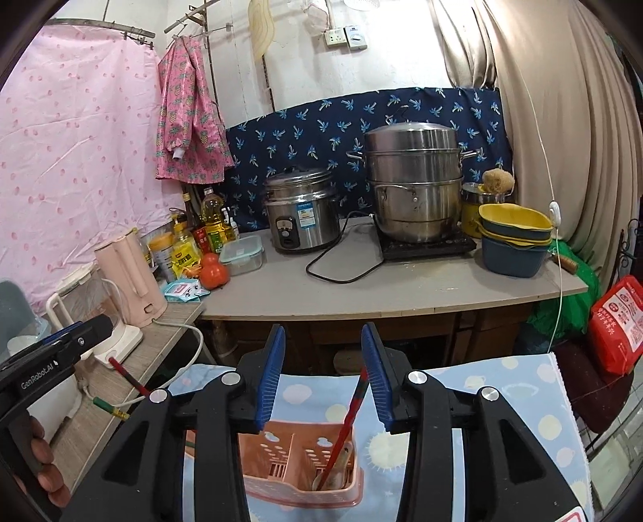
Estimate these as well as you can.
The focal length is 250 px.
Is the spot at pixel (x=197, y=105) further back in the scene than the spot at pixel (x=529, y=182)? Write 1 for yes and 0 for no. 1
how much farther is the spot at pixel (x=276, y=122) compared to the spot at pixel (x=293, y=267)
I need it in millimetres. 117 mm
I need the actual distance from the spot at pixel (x=430, y=210) to the spot at pixel (x=529, y=182), not the on-screen one. I need it in millimetres. 521 mm
In three-dimensional space, how far apart are the spot at pixel (x=322, y=420) and the spot at pixel (x=293, y=267)? I need it in millimetres. 493 mm
I want to know how far the spot at pixel (x=213, y=363) is from the spot at pixel (x=197, y=105). I need it in millimetres. 983 mm
Compute the depth of the spot at pixel (x=322, y=420) in camera coordinates. I need it in millimetres. 332 mm
